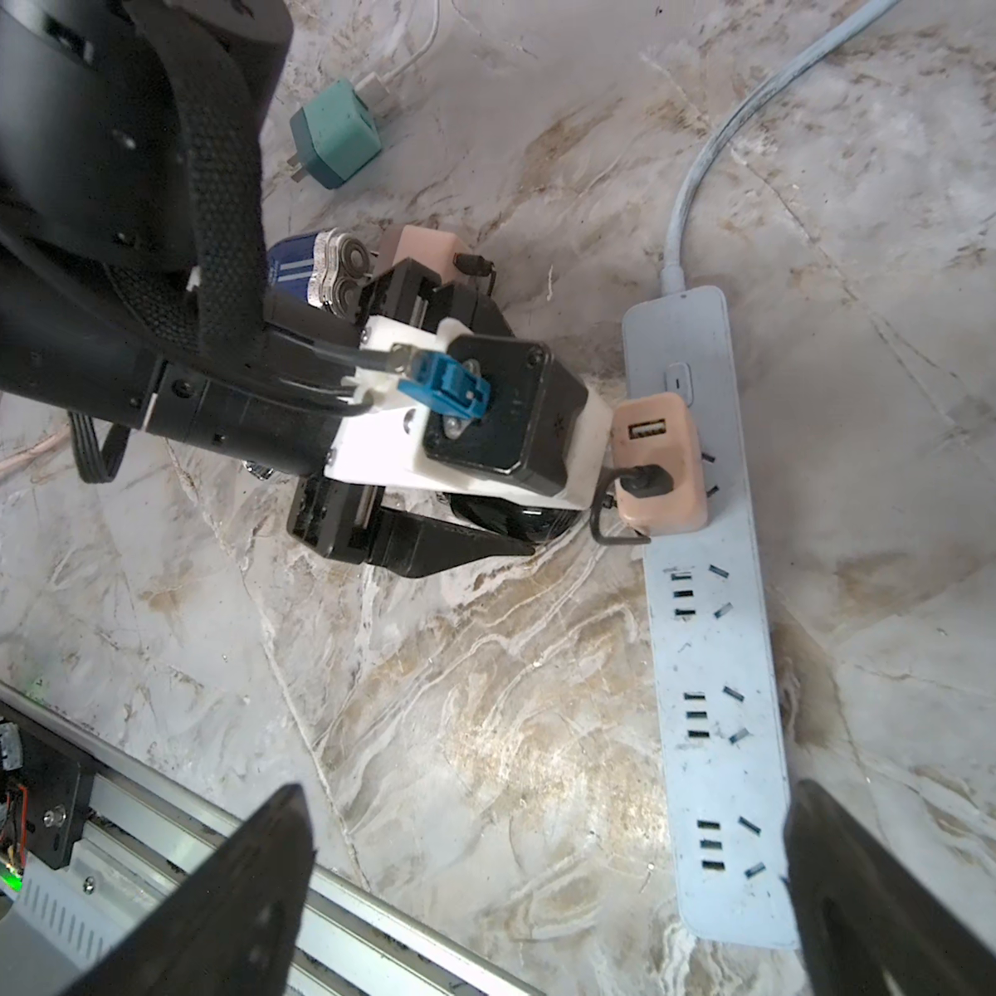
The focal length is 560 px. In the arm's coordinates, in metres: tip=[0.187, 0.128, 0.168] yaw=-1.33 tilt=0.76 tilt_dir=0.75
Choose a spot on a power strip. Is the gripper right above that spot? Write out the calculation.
Power strip: pixel (714, 691)
Going straight down, the gripper lands at: (694, 700)
Error right in the picture ≈ 0.007 m
Error up in the picture ≈ 0.003 m
Picture right, in the arm's axes = (cos(yaw), sin(yaw)) = (cos(-1.33), sin(-1.33)) = (0.238, -0.971)
Picture up, in the arm's axes = (-sin(yaw), cos(yaw)) = (0.971, 0.238)
Move = error right × picture right + error up × picture up = 0.007 × (0.238, -0.971) + 0.003 × (0.971, 0.238) = (0.005, -0.006) m
Goal = tip + move = (0.187, 0.128) + (0.005, -0.006) = (0.192, 0.122) m
Distance to move = √(0.005² + (-0.006)²) = 0.008 m
Lined up (within 0.02 m)? 0.008 < 0.02, so yes
